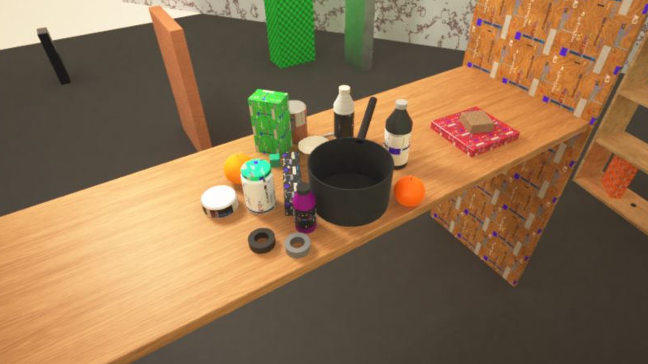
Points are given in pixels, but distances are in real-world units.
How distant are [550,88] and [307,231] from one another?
38.70 inches

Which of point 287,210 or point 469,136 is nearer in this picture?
point 287,210

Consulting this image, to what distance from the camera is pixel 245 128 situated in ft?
9.27

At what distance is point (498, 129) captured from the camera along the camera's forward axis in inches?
45.26

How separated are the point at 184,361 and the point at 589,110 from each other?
1.69 meters

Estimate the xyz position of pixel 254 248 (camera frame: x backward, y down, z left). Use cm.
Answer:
(-83.9, 14.1, 14.9)

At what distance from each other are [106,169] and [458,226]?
2135 millimetres

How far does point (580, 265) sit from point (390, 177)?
1.51 m

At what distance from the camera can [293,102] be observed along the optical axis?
1.13 meters

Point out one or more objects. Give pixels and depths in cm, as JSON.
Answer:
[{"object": "jar", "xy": [258, 186], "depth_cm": 87.6}, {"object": "bottle", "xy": [398, 134], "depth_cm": 98.2}, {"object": "box", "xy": [473, 140], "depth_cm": 110.8}]

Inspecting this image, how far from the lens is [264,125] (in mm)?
1060

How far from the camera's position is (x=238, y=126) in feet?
9.36

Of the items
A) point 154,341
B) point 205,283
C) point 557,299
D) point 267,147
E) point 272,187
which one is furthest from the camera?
point 557,299

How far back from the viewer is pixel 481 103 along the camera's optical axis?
52.00 inches

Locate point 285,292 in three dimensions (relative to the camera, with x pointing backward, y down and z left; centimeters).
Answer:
(-177.5, 49.9, 17.2)

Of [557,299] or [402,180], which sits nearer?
[402,180]

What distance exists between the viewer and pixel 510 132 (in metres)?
1.14

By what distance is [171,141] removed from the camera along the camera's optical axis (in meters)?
2.72
